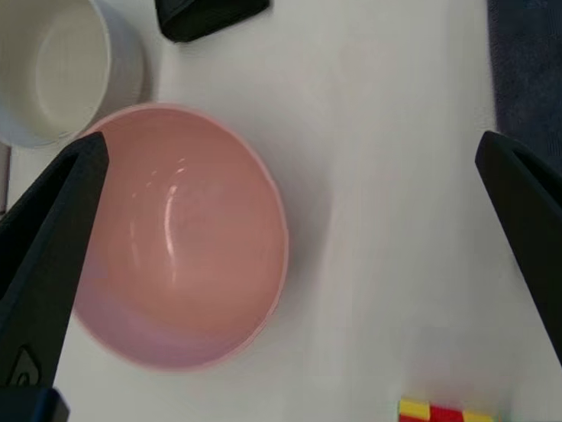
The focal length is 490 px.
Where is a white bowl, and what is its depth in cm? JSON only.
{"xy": [56, 48], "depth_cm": 38.0}
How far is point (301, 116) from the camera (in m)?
0.319
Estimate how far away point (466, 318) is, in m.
0.292
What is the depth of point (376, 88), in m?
0.303
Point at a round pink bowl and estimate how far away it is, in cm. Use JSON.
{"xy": [188, 245], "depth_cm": 33.8}
